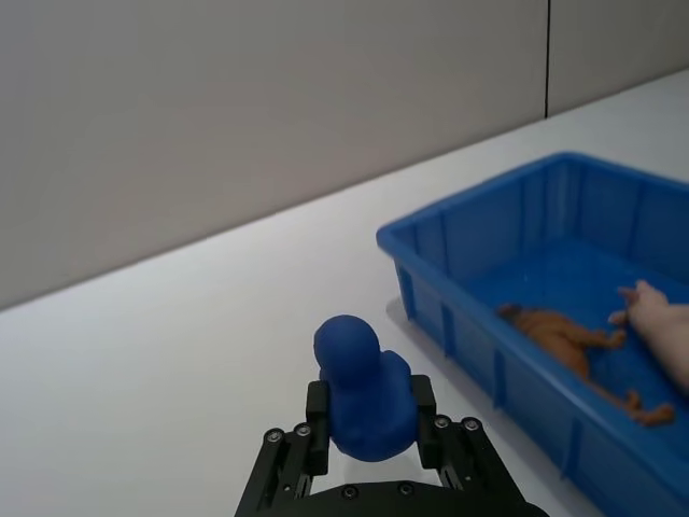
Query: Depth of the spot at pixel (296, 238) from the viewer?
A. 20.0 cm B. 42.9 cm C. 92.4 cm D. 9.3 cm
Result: B
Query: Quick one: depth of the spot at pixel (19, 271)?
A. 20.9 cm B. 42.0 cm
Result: B
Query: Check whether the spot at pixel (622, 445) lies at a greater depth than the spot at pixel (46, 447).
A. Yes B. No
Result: B
